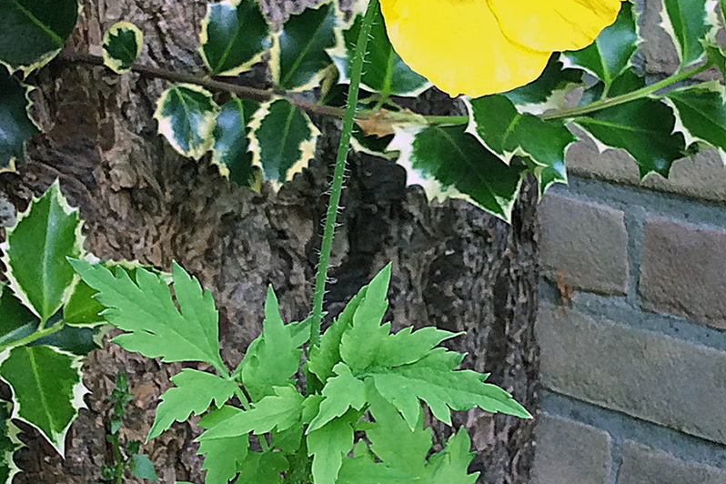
(1) So how far is the hairy flower stem seen at column 341, row 166 from the variegated holly leaf seen at column 456, row 166?
Solution: Around 144 mm
(2) Please compute the straight-line distance between pixel column 448, row 58 and pixel column 454, row 20.
Solution: Around 12 mm
(3) Judging by depth only, is the variegated holly leaf seen at column 456, row 166 nearer to the viewer than the hairy flower stem seen at column 341, row 166?
Solution: No
(4) Tell me how far into the scene pixel column 454, row 20 sits, measured from the camera.
Solution: Around 544 mm
